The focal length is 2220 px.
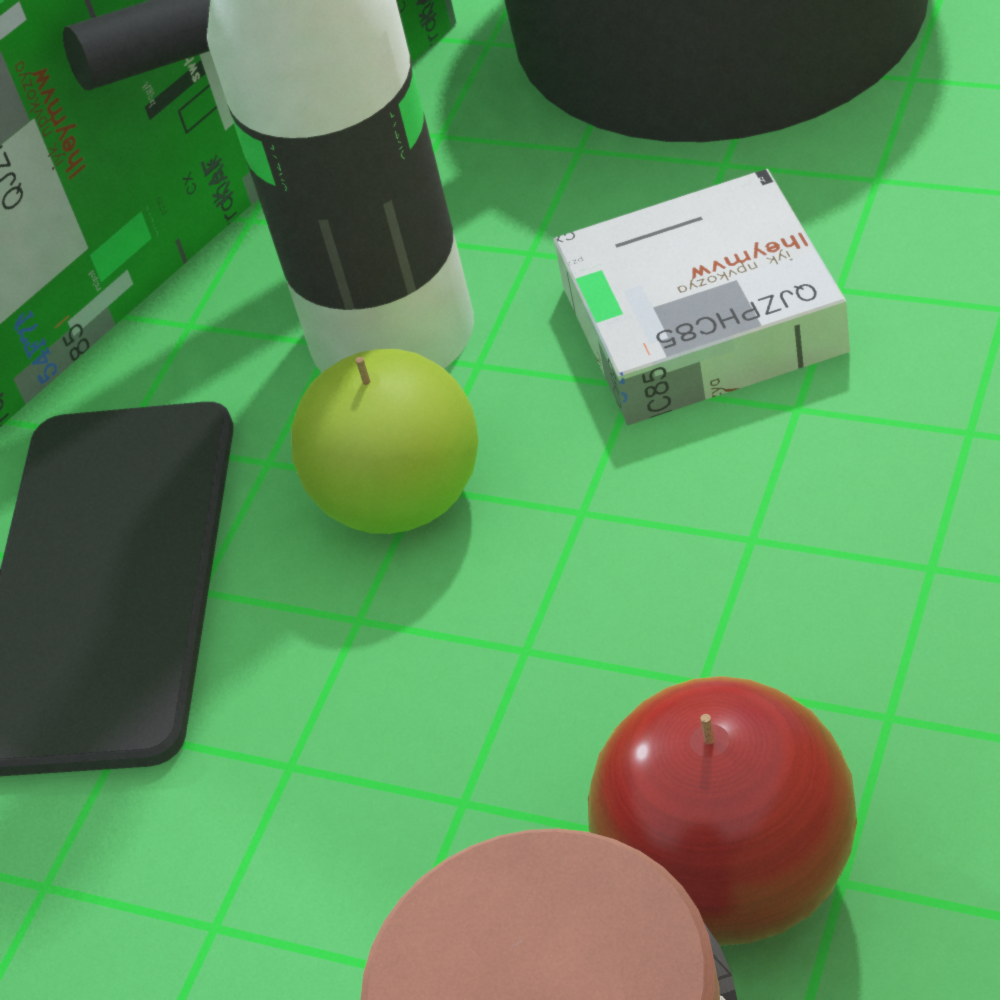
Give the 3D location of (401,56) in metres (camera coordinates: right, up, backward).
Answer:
(-0.031, 0.138, -0.694)

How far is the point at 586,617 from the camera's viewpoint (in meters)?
0.694

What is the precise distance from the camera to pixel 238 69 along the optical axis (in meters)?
0.677

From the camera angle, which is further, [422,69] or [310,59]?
[422,69]

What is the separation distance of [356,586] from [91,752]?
10.0cm

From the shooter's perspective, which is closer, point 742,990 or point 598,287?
point 742,990

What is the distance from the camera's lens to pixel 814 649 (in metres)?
0.671

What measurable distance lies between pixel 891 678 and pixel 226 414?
9.90 inches

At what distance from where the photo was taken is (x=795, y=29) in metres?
0.796

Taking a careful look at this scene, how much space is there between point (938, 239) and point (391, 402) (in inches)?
8.41

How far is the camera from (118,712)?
0.690 m

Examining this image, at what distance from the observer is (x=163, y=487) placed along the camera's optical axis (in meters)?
0.750

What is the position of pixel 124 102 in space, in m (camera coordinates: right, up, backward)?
(-0.131, 0.139, -0.777)

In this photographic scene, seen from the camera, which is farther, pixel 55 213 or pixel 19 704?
pixel 55 213

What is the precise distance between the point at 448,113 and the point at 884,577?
289 mm

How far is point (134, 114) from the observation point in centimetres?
78.3

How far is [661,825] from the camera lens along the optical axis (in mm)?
571

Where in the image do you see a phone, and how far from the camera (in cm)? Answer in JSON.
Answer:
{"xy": [108, 586], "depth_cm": 72.5}
